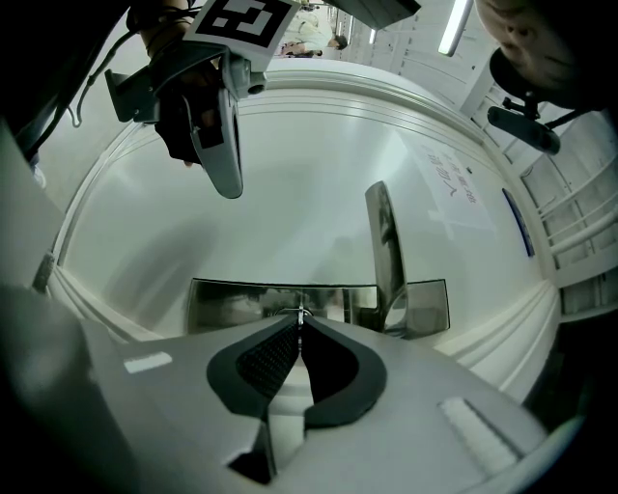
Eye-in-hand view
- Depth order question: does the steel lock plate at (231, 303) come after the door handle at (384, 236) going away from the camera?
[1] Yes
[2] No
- 1
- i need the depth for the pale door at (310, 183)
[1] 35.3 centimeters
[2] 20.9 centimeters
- 2
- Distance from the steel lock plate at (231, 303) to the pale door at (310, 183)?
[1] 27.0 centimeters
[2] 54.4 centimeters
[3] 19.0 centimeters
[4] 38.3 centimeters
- 3
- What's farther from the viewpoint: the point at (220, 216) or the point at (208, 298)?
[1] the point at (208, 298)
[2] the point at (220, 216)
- 2
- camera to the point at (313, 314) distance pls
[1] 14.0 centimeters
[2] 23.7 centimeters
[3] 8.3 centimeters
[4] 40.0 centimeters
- 1
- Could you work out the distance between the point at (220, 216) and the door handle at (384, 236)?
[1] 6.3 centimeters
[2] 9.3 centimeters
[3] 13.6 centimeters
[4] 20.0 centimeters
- 4
